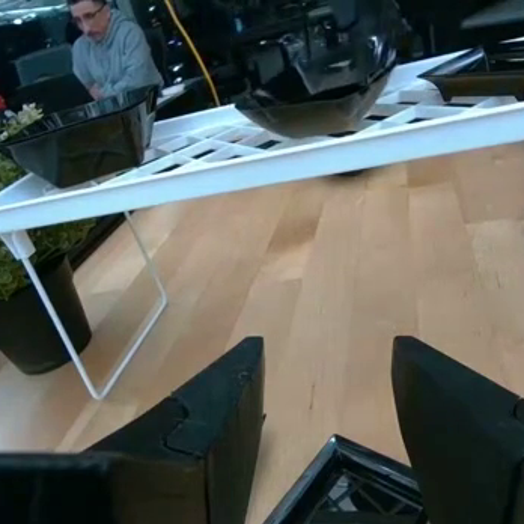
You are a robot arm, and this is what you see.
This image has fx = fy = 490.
### In a left-to-right mirrored copy of this picture, which half holds the dish at <478, 77>: right or left?
left

### Cropping away the half of the image without the part of the square plate at <354, 497>, which half would be kept, right or left?
right

